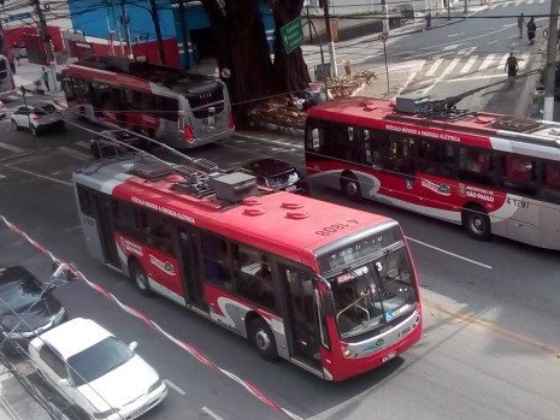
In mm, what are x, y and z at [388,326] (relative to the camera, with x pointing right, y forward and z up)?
(1758, 12297, -1895)

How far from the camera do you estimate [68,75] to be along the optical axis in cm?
3565

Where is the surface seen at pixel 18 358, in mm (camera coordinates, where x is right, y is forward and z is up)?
(-5051, 14654, -2864)

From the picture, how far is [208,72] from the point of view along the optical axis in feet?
159

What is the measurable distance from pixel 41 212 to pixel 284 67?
1337 centimetres

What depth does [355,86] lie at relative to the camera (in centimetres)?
3695

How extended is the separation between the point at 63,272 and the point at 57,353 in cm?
533

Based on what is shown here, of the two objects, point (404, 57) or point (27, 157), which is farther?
point (404, 57)

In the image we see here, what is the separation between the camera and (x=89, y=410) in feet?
39.7

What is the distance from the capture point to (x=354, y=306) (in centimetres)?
1205

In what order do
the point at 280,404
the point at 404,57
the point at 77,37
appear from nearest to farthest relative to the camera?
the point at 280,404
the point at 404,57
the point at 77,37

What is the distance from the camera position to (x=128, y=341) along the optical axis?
15.1 meters

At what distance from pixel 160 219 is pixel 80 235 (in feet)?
21.8

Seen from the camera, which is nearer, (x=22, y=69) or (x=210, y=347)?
(x=210, y=347)

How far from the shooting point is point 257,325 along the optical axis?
13499mm

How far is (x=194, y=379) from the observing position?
1348cm

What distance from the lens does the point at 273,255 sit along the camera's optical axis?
12544 mm

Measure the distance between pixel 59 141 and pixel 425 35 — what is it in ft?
106

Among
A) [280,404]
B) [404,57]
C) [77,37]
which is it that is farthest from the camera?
[77,37]

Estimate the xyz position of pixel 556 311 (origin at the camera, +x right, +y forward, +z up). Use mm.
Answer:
(5308, 14536, -1939)

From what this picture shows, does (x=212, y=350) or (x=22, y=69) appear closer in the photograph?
(x=212, y=350)

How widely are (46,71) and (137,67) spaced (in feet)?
65.5

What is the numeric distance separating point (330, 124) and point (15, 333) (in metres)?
11.0
